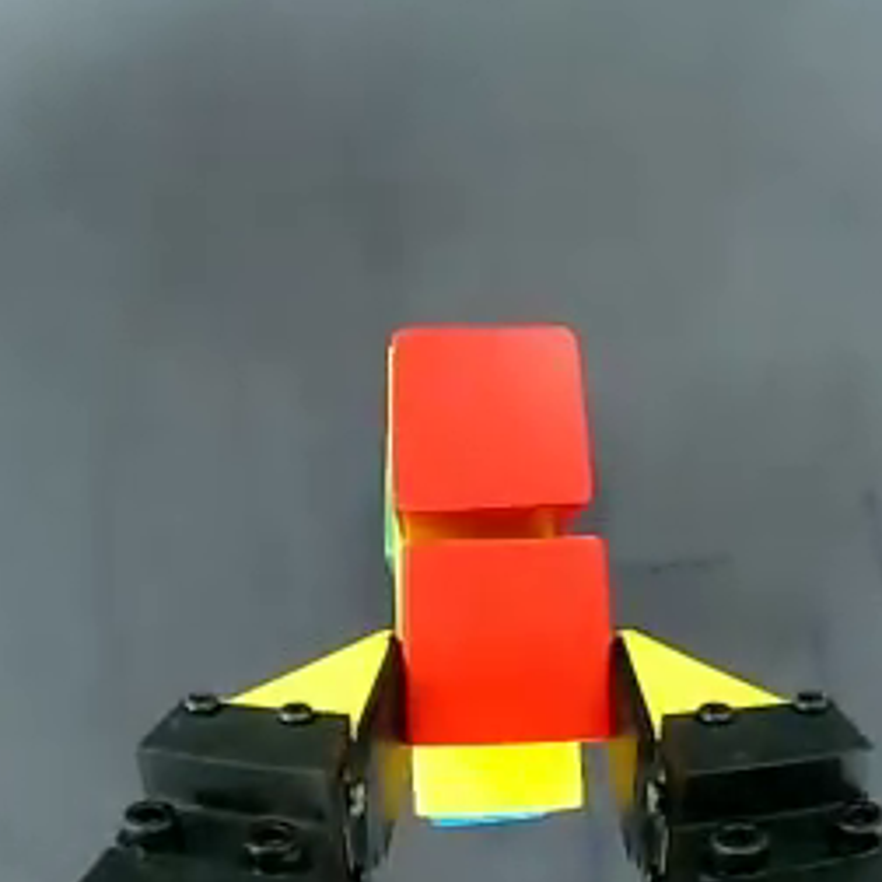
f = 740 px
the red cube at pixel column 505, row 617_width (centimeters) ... 2.9
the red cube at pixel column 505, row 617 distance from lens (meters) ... 0.100
